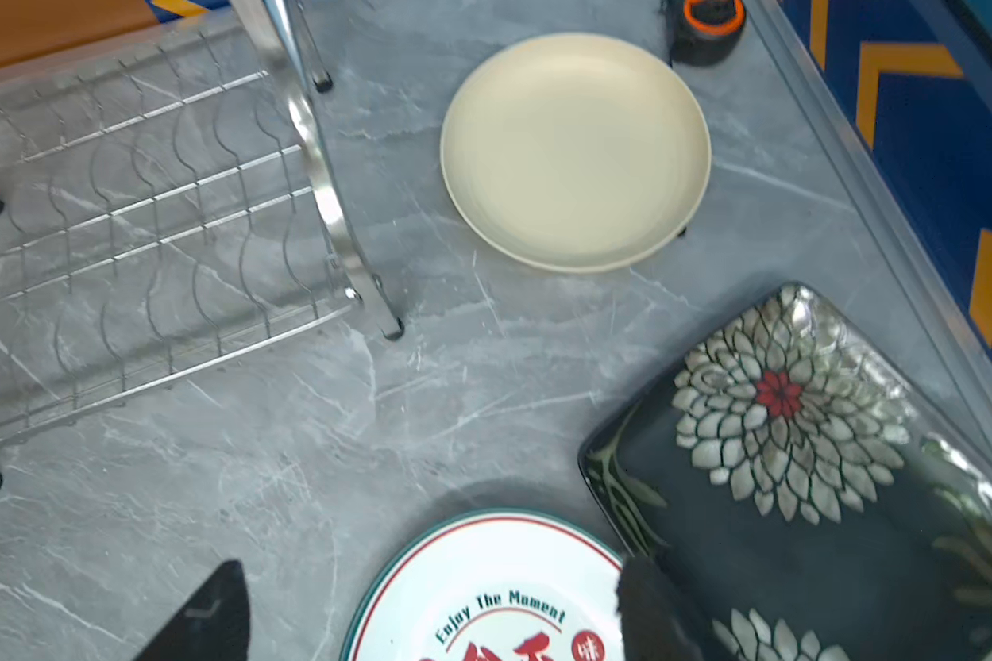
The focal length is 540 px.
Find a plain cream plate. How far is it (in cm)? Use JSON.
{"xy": [576, 151], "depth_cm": 42.3}
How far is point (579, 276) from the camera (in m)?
0.394
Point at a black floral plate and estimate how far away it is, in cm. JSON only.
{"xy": [820, 480], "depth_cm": 32.1}
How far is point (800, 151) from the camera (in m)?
0.408
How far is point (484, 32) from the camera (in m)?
0.484
